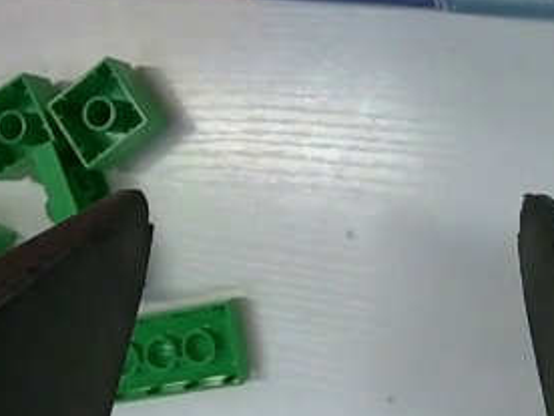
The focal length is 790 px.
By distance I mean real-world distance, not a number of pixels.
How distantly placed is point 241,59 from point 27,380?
0.224 m

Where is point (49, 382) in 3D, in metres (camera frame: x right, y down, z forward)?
(-0.030, 0.023, 0.112)

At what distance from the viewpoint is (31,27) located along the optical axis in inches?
13.38

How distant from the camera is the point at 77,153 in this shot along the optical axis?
321mm

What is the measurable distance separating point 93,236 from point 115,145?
184 millimetres

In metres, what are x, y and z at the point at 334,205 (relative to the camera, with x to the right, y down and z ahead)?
(0.022, -0.001, 0.305)

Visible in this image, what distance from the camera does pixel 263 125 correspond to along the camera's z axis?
31.1 cm

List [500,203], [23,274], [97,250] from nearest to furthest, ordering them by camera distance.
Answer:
[23,274], [97,250], [500,203]

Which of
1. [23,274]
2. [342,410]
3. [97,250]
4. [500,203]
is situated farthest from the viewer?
[342,410]

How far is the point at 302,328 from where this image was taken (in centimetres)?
31.0

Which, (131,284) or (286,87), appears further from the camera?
(286,87)

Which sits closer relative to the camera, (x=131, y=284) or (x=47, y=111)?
(x=131, y=284)

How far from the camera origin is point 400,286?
0.298 meters

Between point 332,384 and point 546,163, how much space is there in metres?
0.116

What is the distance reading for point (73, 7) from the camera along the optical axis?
33.4 cm

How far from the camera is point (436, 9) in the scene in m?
0.290

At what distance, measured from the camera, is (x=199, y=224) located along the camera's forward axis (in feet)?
1.052

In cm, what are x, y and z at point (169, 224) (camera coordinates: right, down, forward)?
(-4.2, 0.6, 32.4)

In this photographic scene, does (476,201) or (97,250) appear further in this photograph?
(476,201)

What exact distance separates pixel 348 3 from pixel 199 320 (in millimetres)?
135

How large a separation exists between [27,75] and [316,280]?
13.9cm

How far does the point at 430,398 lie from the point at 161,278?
0.115 metres

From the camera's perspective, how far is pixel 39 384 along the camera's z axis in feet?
0.355
